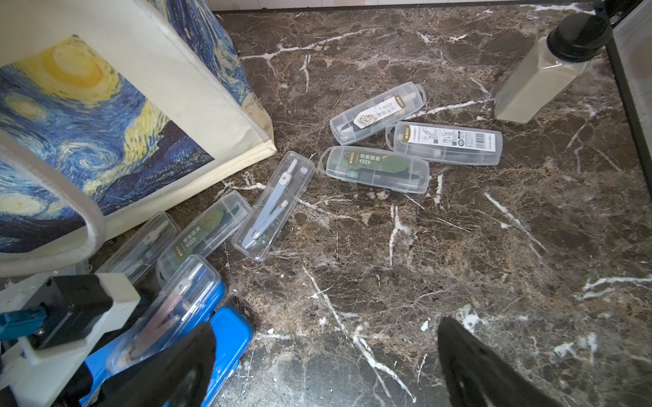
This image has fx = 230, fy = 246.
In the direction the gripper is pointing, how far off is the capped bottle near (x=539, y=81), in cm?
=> 20.9 cm.
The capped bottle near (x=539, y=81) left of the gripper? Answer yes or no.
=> No.
